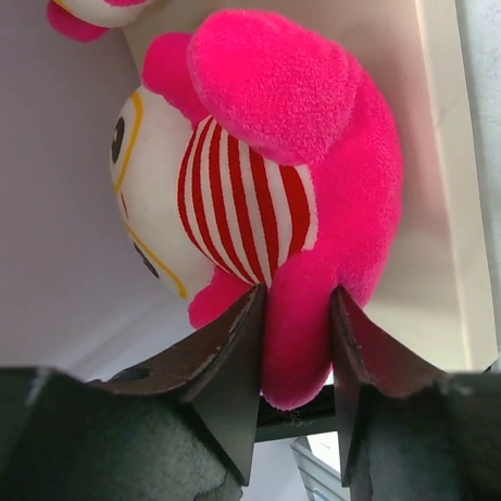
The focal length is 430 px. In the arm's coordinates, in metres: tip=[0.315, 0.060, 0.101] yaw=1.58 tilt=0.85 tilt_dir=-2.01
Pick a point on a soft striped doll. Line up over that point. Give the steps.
Soft striped doll: pixel (258, 158)
Spot straight below the gripper: (401, 236)
Gap right in the picture ≈ -0.020 m
Gap up in the picture ≈ 0.045 m
Picture right, in the arm's axes = (cos(yaw), sin(yaw)) = (cos(1.58), sin(1.58)) = (-0.009, 1.000)
Picture up, in the arm's axes = (-sin(yaw), cos(yaw)) = (-1.000, -0.009)
Move = gap right · picture right + gap up · picture up = -0.020 · (-0.009, 1.000) + 0.045 · (-1.000, -0.009) = (-0.045, -0.020) m
New position = tip + move = (0.315, 0.060) + (-0.045, -0.020) = (0.270, 0.040) m
Distance to move = √((-0.045)² + (-0.020)²) = 0.049 m
Already lined up (within 0.02 m)? 0.049 ≥ 0.02, so no
